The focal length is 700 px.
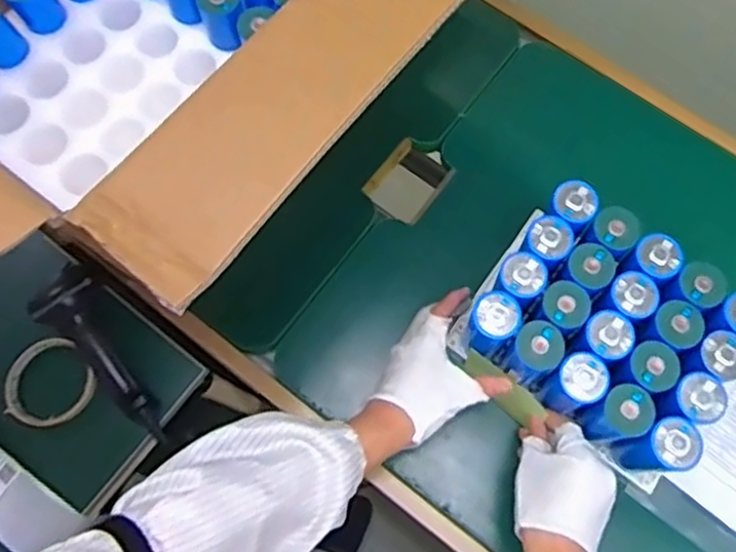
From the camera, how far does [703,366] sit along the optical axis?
0.567 metres

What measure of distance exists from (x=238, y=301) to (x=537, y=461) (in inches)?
13.95

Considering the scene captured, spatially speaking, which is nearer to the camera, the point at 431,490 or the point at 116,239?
the point at 116,239

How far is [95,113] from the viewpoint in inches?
27.88

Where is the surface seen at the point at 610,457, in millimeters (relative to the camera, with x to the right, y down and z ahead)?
(231, 169, 675)

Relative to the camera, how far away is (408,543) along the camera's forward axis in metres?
1.547

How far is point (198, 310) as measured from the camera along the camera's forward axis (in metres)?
0.774

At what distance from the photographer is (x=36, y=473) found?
767 mm

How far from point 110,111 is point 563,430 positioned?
1.700 feet

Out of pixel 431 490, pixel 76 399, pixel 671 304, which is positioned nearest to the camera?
pixel 671 304

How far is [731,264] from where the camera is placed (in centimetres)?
82.3

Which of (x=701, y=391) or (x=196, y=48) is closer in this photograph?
(x=701, y=391)

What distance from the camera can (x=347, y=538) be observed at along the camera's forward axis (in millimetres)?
1446

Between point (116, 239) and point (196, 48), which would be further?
point (196, 48)

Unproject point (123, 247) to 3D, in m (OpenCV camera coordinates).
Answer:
(-0.164, -0.022, 0.500)

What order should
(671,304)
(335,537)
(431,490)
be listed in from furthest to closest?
(335,537)
(431,490)
(671,304)

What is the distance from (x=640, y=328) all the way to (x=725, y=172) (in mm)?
359

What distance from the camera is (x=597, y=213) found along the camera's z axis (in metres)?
0.604

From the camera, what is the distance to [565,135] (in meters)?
0.862

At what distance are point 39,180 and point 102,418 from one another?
10.08 inches

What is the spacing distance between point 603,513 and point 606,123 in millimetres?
472

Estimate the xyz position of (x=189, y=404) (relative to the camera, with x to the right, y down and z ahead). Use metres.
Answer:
(-0.193, 0.137, 0.829)

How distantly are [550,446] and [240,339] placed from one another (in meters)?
0.342
